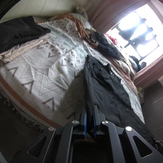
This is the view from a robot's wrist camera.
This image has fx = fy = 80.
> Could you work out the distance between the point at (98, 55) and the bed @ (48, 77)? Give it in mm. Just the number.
671
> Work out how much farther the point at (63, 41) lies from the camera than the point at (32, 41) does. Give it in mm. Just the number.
253
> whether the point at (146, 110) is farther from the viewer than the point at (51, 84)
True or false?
True
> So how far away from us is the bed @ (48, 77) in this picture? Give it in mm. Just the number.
249
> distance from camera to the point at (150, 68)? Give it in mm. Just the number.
1310
